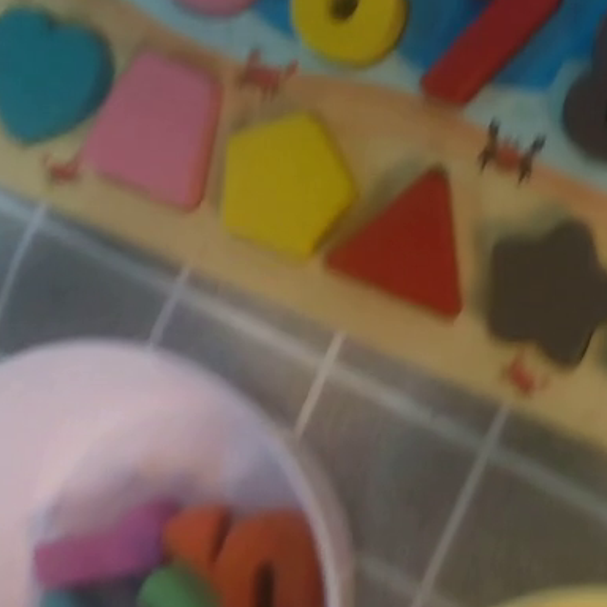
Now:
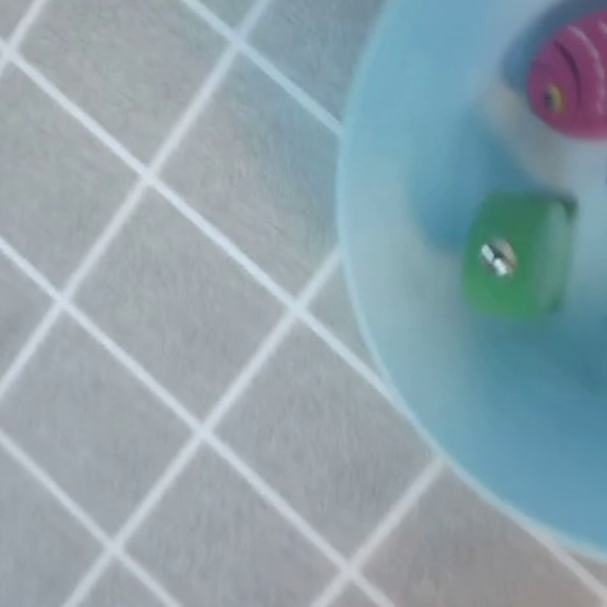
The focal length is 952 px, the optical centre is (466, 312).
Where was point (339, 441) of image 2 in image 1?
out of view
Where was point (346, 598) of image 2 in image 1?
out of view
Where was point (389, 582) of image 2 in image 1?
out of view
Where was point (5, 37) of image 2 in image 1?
out of view
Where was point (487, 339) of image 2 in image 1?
out of view
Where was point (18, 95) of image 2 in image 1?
out of view
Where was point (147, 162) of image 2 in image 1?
out of view
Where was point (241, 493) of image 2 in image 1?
out of view
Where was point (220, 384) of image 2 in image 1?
out of view
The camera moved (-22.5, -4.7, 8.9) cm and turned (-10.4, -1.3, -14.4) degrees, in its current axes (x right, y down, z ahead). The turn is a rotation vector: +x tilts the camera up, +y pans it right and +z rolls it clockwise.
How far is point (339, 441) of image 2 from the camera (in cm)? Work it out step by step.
Match in image 1: out of view, so can't triangulate
Depth ~ 22.8 cm
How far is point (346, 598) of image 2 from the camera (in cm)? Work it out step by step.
Match in image 1: out of view, so can't triangulate
Depth ~ 23.2 cm
